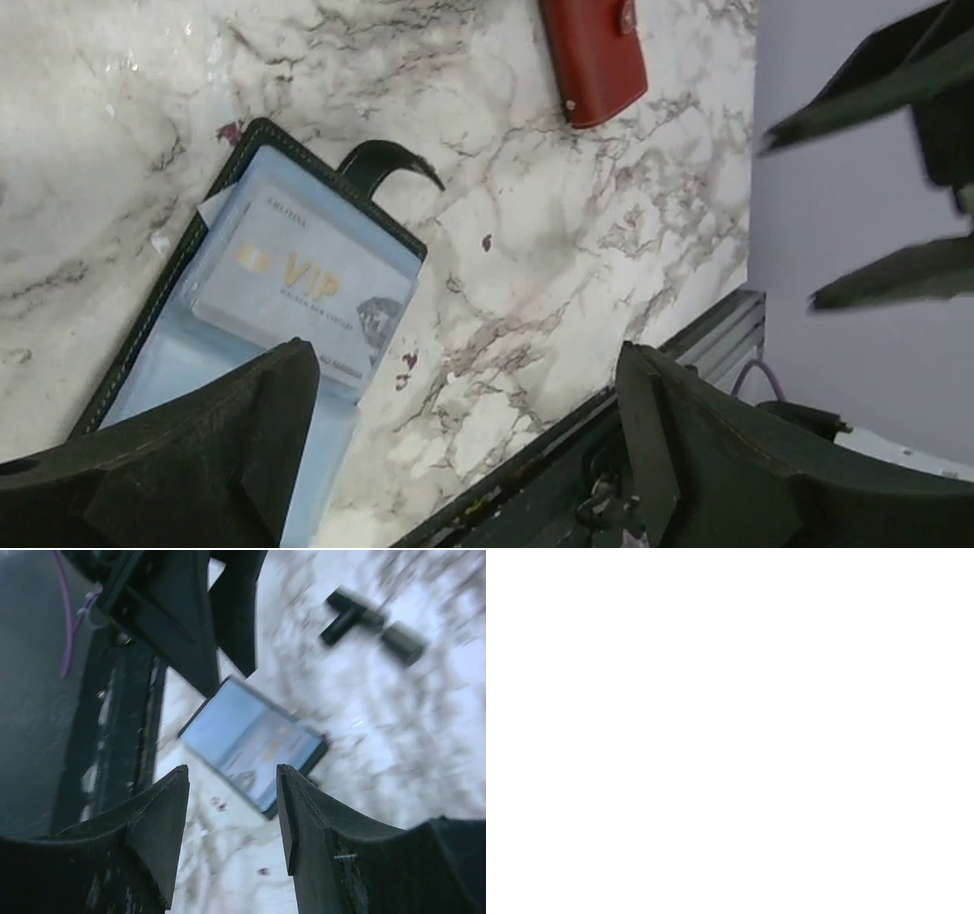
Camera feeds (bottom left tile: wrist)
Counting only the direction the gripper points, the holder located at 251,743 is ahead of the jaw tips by twelve centimetres.
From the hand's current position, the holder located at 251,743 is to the right.
